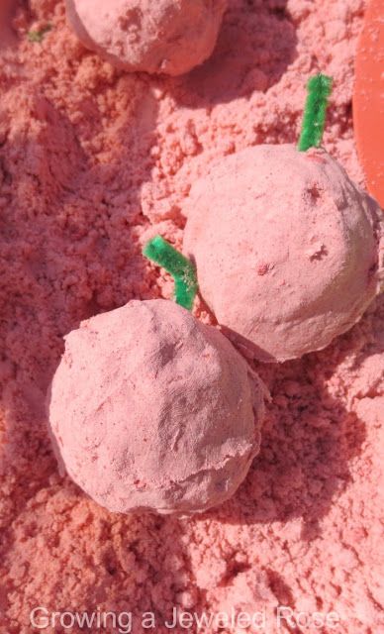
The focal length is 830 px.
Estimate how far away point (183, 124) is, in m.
0.283
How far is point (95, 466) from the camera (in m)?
0.225
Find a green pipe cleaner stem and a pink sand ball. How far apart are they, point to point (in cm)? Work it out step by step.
Green pipe cleaner stem: pixel (315, 112), depth: about 25.5 cm
Pink sand ball: pixel (153, 410), depth: about 21.9 cm
Gap in the image plane: about 10.0 cm
Depth gap = 25.5 - 21.9 = 3.6 cm
Straight-line distance = sqrt(gap in the image plane^2 + depth gap^2) = sqrt(10.0^2 + 3.6^2) = 10.6 cm
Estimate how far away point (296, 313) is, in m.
0.239
